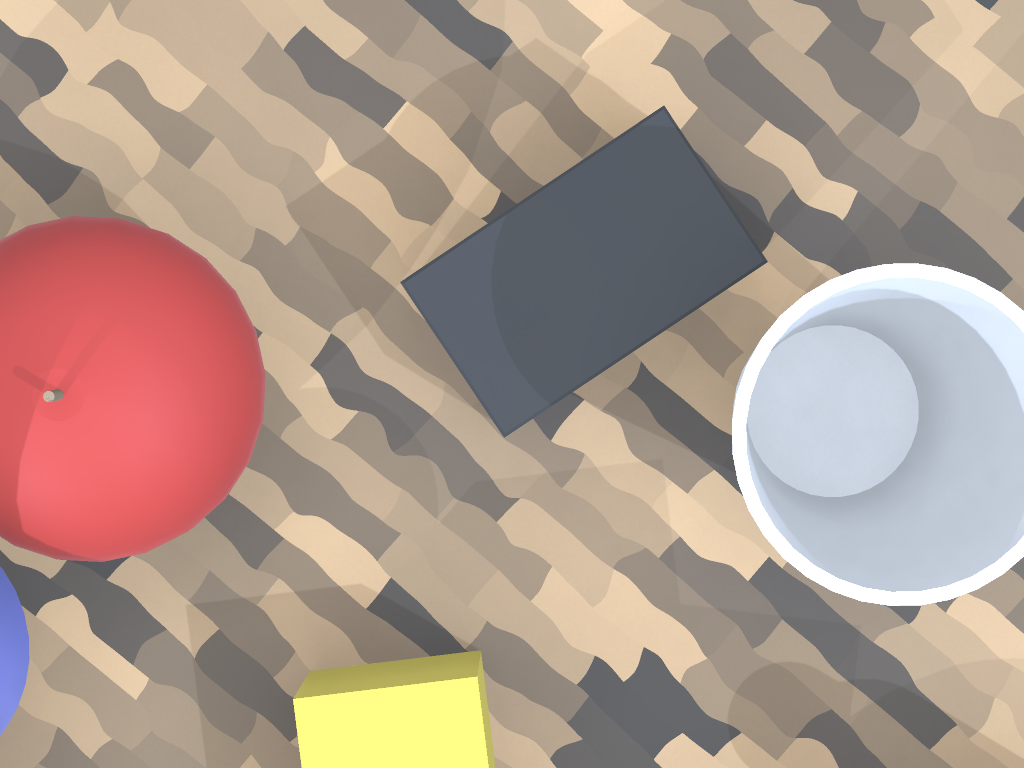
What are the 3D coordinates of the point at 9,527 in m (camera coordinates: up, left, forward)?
(-0.034, 0.118, 0.523)

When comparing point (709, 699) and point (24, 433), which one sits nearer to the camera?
point (24, 433)

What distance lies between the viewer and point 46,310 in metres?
0.508

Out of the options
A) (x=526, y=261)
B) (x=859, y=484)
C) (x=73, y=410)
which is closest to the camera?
(x=73, y=410)

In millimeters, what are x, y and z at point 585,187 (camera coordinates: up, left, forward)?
(47, -18, 538)

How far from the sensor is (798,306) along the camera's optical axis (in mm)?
469

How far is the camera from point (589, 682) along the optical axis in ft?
1.920

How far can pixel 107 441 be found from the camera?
508 millimetres

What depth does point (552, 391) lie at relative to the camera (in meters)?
0.539

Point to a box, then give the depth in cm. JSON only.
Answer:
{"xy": [584, 271], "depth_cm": 53.8}

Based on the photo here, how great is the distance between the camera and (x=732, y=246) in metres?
0.538

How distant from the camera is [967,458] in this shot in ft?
1.740

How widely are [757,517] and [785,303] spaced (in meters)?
0.123

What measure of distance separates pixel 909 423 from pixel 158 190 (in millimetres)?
205

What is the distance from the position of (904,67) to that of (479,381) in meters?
0.143

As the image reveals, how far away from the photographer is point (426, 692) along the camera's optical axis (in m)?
0.543

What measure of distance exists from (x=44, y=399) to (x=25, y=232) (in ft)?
0.175

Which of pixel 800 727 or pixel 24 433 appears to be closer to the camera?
pixel 24 433
